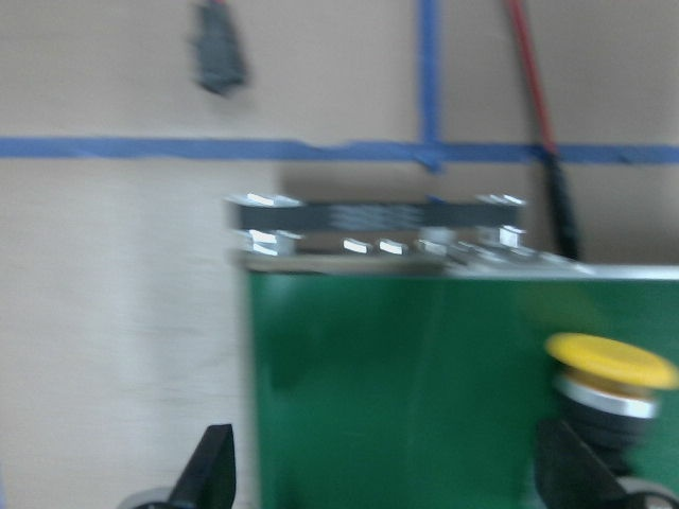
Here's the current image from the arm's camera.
TCP correction for the yellow button:
right by 0.10 meters, up by 0.01 meters
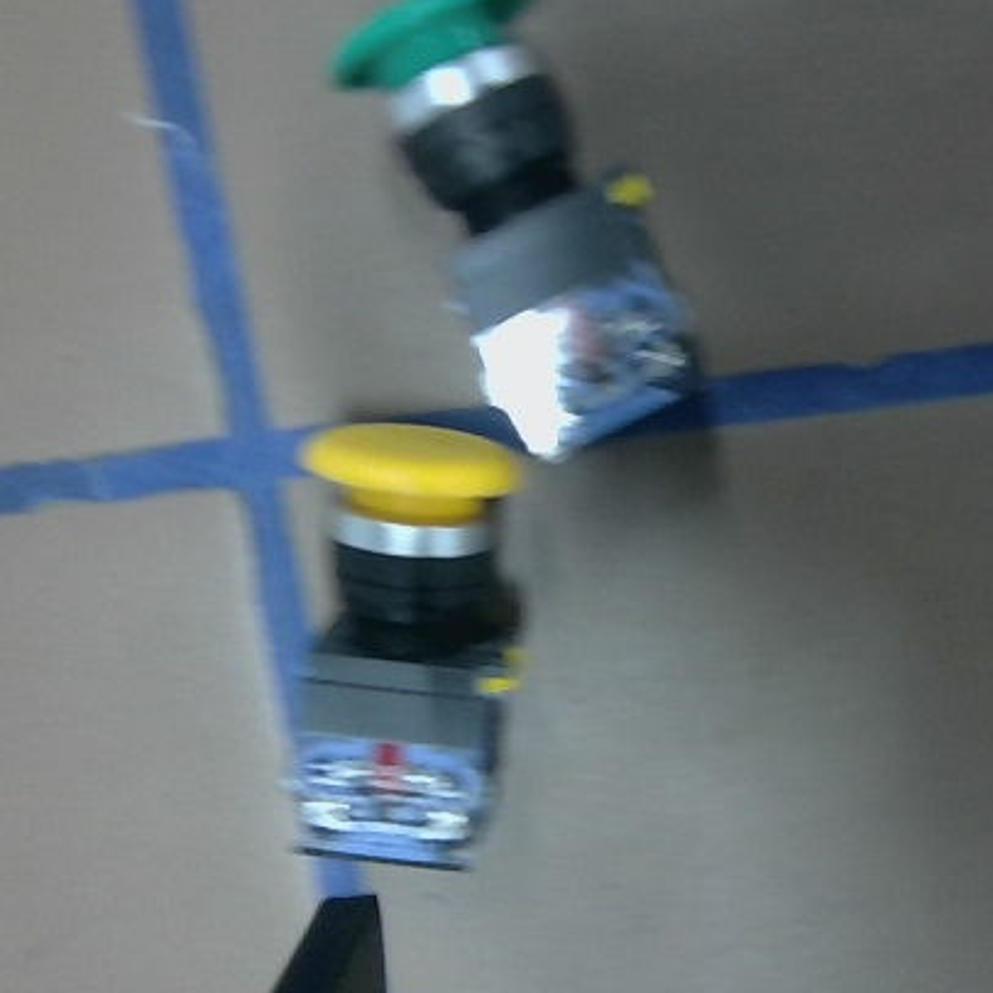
TCP correction for the yellow-capped push button:
left by 0.06 meters, up by 0.06 meters
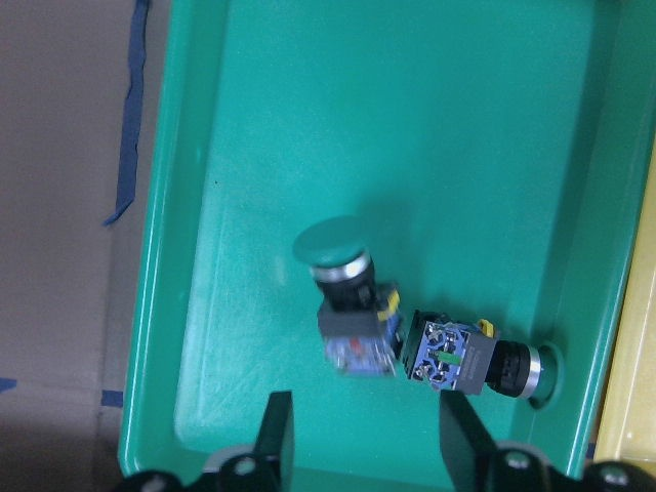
TCP correction for the green-capped button:
left by 0.01 meters, up by 0.05 meters
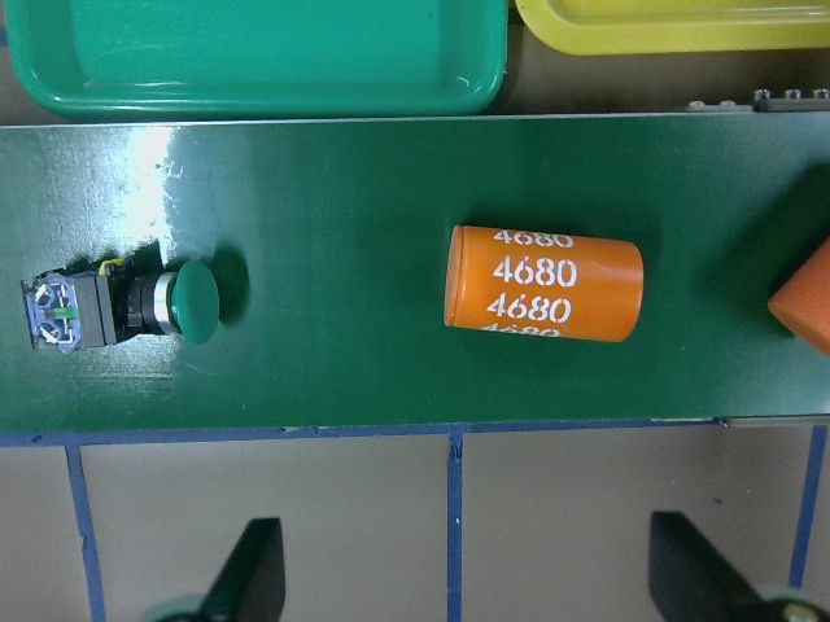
TCP correction for the green-capped button:
left by 0.11 meters, up by 0.05 meters
